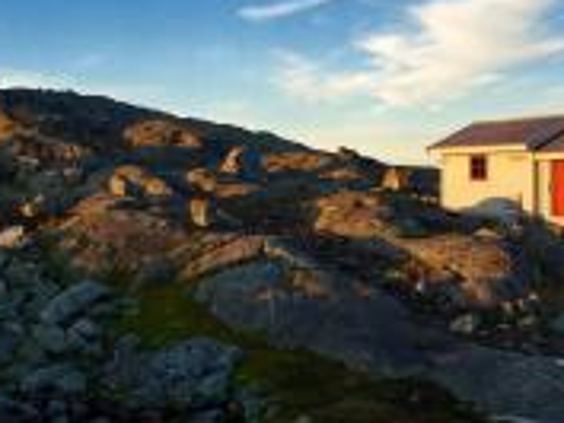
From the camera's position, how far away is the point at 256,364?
19826 millimetres

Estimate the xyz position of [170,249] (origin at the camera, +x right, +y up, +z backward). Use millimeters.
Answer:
(-2635, -885, -25274)

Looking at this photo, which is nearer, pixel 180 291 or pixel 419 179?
pixel 180 291

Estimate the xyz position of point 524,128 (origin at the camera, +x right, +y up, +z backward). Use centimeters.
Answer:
(858, 300, -4066)

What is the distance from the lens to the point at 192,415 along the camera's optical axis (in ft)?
60.8

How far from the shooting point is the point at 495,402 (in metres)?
18.0

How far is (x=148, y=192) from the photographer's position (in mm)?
31300

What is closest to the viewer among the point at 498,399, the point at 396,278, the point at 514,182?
the point at 498,399

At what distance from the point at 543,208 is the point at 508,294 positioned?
15.6m

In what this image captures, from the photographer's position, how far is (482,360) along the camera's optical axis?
19419 millimetres

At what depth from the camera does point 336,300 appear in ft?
71.5

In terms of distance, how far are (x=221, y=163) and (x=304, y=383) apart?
26.2 meters

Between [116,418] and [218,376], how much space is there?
2025 millimetres

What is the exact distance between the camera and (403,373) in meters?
19.4

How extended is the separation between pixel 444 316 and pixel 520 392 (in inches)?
211

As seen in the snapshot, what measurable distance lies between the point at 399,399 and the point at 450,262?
7.87m

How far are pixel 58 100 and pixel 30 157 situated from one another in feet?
68.6

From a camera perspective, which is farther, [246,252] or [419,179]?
[419,179]

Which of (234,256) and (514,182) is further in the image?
(514,182)

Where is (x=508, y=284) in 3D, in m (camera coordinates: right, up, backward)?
(4.86, -1.59, -24.70)

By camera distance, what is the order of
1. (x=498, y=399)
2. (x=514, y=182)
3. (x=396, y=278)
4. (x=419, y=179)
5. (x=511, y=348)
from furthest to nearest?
(x=419, y=179) > (x=514, y=182) > (x=396, y=278) > (x=511, y=348) > (x=498, y=399)

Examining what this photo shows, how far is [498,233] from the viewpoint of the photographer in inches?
1163

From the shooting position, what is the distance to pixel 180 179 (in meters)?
37.3
